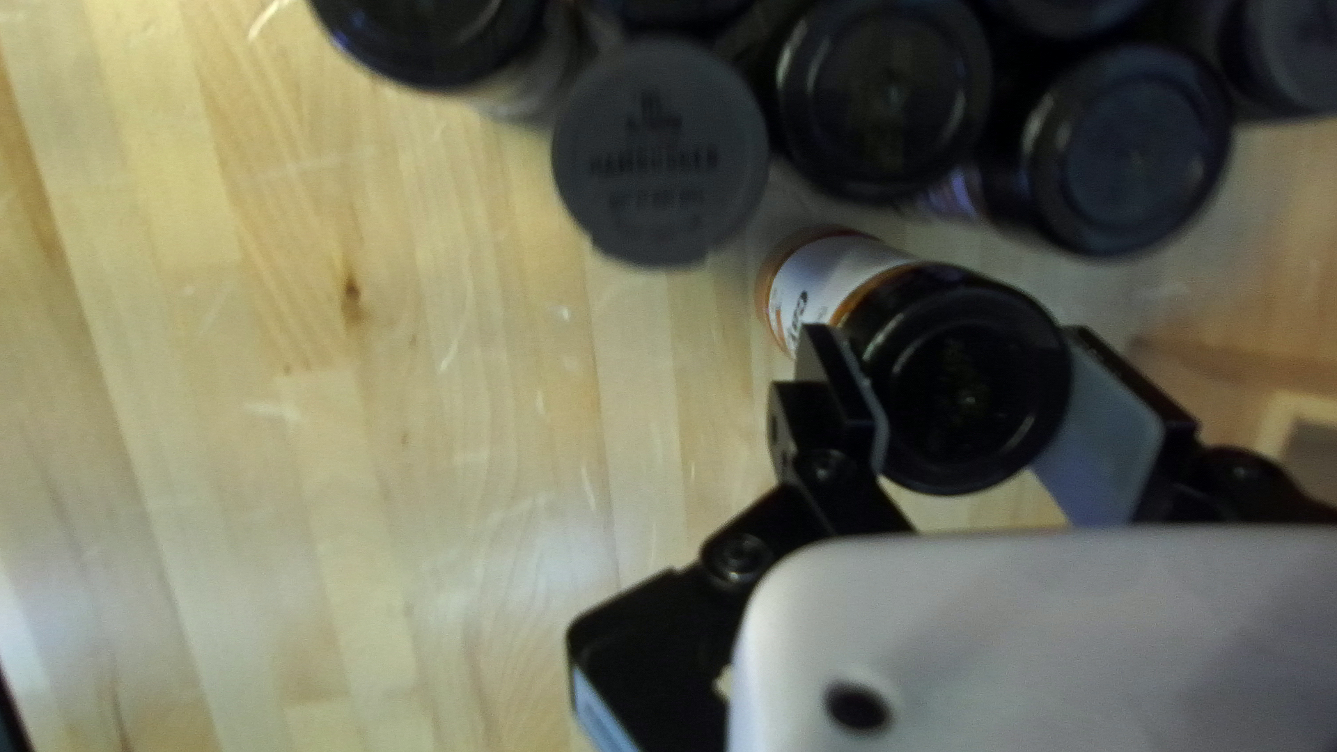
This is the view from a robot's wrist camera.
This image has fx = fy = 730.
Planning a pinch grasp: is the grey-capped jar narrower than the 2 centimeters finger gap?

No.

